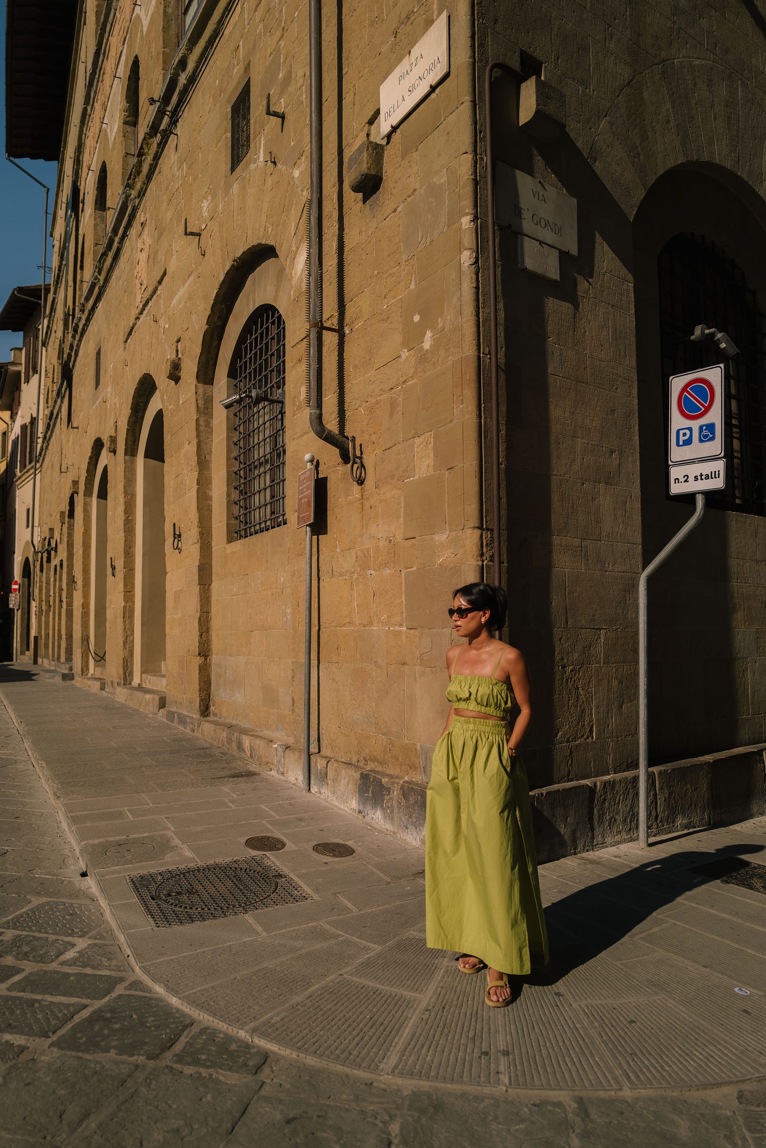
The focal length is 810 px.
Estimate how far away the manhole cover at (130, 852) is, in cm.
480.9
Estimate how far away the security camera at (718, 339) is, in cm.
527.3
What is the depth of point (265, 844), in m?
4.988
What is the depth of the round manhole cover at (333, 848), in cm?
489.1
